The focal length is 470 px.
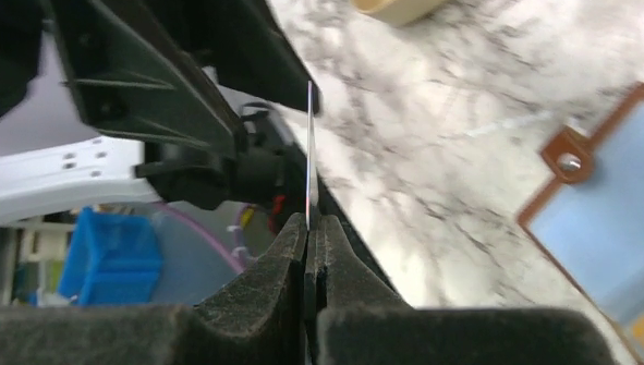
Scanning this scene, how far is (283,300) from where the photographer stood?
8.2 cm

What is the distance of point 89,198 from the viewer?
1.459 feet

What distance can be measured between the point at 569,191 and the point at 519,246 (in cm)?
5.1

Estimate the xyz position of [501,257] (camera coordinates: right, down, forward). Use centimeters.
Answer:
(11.5, 4.8, 30.1)

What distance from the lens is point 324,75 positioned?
19.26 inches

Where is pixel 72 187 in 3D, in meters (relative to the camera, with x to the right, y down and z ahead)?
(-0.225, 0.005, 0.431)

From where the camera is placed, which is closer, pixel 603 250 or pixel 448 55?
pixel 603 250

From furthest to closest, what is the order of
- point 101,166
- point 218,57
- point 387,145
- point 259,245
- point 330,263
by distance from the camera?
point 259,245 > point 101,166 > point 387,145 > point 218,57 > point 330,263

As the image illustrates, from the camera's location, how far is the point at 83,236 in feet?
2.719

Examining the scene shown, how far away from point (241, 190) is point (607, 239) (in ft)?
1.119

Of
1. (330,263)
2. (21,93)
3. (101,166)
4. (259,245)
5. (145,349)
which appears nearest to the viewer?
(145,349)

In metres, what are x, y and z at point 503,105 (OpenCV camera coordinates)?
(0.122, -0.052, 0.311)

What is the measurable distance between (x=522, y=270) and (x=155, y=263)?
2.188 ft

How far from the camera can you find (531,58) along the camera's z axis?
299 mm

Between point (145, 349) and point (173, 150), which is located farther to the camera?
point (173, 150)

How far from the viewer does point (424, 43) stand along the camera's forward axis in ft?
1.241

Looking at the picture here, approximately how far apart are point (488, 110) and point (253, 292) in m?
0.276

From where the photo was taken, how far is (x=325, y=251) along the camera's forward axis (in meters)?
0.108

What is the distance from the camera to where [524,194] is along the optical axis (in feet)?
0.958

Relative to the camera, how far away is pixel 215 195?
465 mm

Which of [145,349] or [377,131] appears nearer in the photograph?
[145,349]

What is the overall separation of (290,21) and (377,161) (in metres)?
0.252
